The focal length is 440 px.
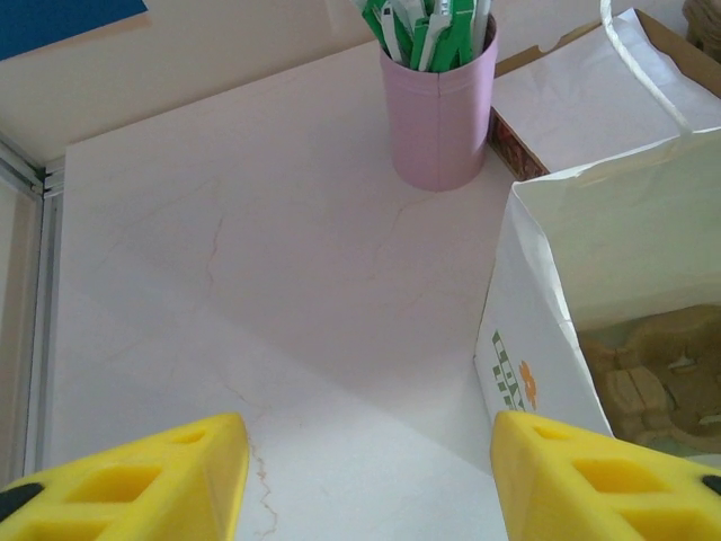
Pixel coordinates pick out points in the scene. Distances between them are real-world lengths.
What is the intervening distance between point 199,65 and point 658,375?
63.1cm

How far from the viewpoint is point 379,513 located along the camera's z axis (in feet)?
1.156

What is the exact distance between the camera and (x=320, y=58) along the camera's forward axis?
63.2cm

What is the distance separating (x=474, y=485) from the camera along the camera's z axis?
0.352m

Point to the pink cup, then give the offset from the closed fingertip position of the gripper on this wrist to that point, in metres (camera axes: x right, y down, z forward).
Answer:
[438,114], offset (0.068, -0.174, 0.302)

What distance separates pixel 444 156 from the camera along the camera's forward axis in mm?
442

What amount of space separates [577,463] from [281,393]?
0.368 m

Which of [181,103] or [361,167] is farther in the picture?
[181,103]

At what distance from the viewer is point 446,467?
361 mm

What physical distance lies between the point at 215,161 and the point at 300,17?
0.728ft

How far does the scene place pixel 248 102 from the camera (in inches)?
23.88

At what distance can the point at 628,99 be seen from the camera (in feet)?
1.514

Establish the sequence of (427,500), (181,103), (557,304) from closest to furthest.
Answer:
(557,304) < (427,500) < (181,103)

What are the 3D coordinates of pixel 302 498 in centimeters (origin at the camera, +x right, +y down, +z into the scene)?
(-4.9, 19.0, 36.6)

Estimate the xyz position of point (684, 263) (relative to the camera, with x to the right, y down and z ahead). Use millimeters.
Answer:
(210, -4, 285)

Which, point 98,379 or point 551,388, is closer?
point 551,388

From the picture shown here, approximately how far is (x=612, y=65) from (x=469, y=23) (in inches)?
10.28

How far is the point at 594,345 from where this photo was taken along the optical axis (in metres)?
0.349
